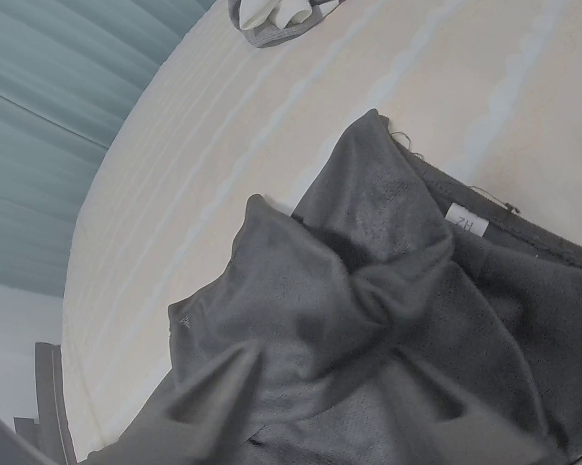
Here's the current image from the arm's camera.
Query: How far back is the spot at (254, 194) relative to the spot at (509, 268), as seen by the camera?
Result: Around 110 mm.
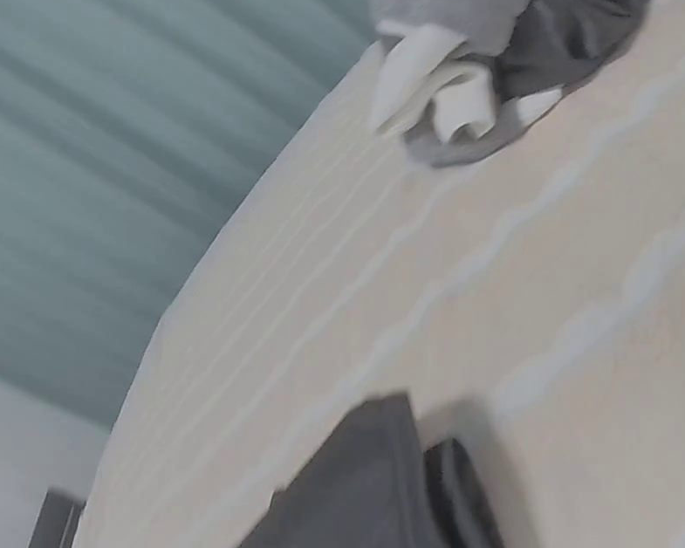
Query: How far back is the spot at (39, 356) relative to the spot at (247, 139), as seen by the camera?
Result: Around 560 mm.
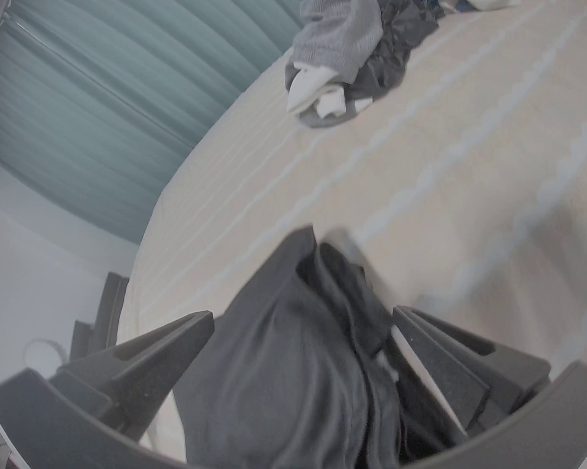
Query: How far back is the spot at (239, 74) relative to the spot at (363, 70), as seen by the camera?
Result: Around 886 mm.
